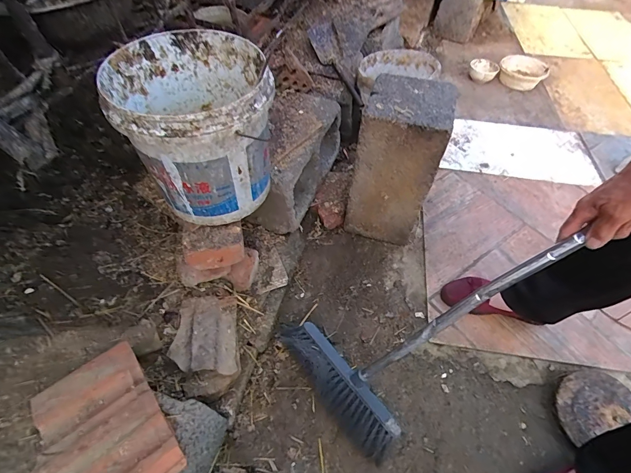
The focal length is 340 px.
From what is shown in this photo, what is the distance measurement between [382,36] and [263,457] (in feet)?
4.121

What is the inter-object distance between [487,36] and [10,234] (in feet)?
6.621

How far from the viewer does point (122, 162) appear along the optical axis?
975 millimetres

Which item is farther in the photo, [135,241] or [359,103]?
[359,103]

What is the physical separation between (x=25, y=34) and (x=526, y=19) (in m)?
2.100

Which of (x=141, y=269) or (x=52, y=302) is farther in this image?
(x=141, y=269)

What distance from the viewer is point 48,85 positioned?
489 mm

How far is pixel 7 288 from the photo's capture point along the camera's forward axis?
0.644 meters

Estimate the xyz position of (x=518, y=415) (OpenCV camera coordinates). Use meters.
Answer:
(0.424, 0.374, 0.701)

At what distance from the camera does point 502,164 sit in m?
1.104

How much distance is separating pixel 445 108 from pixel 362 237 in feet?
1.315

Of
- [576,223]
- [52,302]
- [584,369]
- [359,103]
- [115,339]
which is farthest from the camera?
[359,103]

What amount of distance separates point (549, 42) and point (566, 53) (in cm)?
10.0

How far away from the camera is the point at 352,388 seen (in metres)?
0.650

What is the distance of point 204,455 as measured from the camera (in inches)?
21.66

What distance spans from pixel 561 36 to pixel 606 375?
1.619m

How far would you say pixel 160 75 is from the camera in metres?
0.615

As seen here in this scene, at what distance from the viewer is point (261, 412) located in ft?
2.281

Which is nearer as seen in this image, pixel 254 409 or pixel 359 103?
pixel 254 409

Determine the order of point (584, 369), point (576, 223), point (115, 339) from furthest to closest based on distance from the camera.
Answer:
point (584, 369) → point (115, 339) → point (576, 223)

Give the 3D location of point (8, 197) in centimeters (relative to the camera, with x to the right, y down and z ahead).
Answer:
(-77.2, -9.7, 84.3)

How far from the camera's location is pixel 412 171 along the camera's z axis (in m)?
0.735

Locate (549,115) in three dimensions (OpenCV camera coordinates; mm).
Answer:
(893, -462, 1281)
